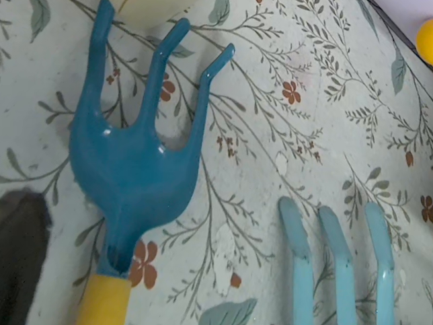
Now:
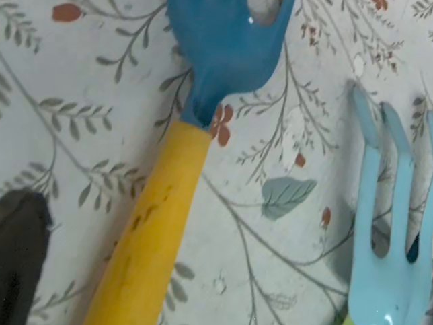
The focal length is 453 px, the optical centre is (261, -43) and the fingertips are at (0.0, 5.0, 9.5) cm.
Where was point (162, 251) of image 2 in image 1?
out of view
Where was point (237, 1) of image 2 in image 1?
[144, 133]
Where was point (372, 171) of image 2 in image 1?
[307, 279]
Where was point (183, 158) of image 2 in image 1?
[102, 315]
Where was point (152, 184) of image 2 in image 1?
out of view
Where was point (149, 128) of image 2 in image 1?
[68, 290]
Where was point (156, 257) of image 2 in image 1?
out of view
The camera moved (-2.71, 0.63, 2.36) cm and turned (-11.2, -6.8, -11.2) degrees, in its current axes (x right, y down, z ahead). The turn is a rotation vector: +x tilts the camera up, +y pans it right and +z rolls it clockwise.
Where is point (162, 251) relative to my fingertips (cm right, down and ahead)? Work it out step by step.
Same point in image 1: out of view, so can't triangulate
Depth by eye: about 15.4 cm
Right of the camera: about -3.3 cm
Down from the camera: about 9.4 cm
From the fingertips = (right, down, depth) - fingertips = (-3.3, 9.4, 15.4) - (0.0, 5.0, 9.5) = (-3.3, 4.4, 5.9) cm
Would the fingertips close on that exact spot? no
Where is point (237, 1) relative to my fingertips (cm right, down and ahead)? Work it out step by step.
Same point in image 1: (144, 133)
Lens distortion: small
With the camera's turn undone = (144, 133) rotated by (11.2, 6.8, 11.2) degrees = (183, 16)
Disparity in x = 183 - 237 = -54 px
Pixels from centre = 183 - 261 = -78 px
Depth = (focal length * move right - pixels from centre * move ahead) / disparity = (453 * (-2.71) - (-78) * 2.36) / (-54) = (-1227.63 - (-184.08)) / (-54) = -1043.55 / (-54) = 19.3 cm
Right of the camera = (x - centre x) * depth / focal length = (237 - 261) * 19.3 / 453 = -1.0 cm
Down from the camera = (y - centre y) * depth / focal length = (1 - (-43)) * 19.3 / 453 = 1.9 cm
From the fingertips = (right, down, depth) - fingertips = (-1.0, 1.9, 19.3) - (0.0, 5.0, 9.5) = (-1.0, -3.1, 9.8) cm
Would the fingertips close on that exact spot? no
